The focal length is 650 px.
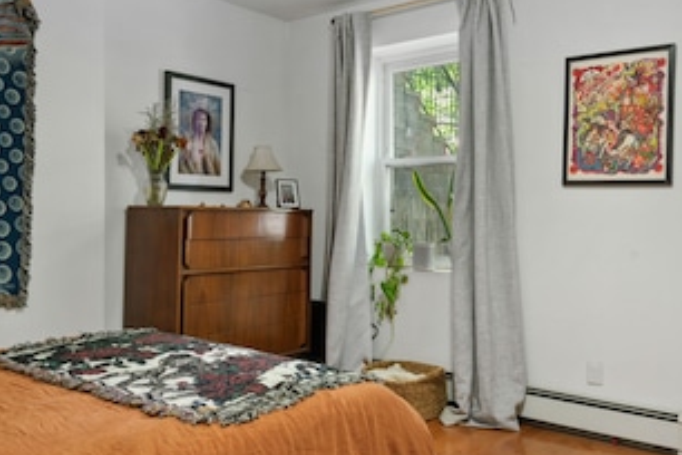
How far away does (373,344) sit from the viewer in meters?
4.20

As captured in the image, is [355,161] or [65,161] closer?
[65,161]

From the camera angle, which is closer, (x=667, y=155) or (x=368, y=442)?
(x=368, y=442)

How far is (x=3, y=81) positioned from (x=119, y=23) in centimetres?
92

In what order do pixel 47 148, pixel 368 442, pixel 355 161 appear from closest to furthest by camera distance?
pixel 368 442 → pixel 47 148 → pixel 355 161

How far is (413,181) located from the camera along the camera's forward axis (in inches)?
165

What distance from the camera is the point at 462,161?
3.65m

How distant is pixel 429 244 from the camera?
4.07m

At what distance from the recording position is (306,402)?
1.92m

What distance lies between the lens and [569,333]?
3.43 meters

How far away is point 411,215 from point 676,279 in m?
1.61

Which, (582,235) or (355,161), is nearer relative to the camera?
(582,235)

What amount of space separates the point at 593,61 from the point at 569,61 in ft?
0.41

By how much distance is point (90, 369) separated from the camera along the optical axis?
7.27ft

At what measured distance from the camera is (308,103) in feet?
14.9

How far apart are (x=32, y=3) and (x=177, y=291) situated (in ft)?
5.03

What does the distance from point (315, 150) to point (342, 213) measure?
2.00 feet

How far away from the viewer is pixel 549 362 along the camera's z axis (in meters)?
3.49

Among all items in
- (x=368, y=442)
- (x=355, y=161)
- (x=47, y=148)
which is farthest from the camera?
(x=355, y=161)

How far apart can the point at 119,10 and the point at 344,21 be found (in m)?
1.39

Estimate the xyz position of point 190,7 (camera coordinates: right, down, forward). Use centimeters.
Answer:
(-94, -137, 404)

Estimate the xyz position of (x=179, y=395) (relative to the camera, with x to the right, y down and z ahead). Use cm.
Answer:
(-47, 49, 190)

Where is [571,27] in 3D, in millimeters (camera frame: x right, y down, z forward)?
(1203, -1044, 3397)
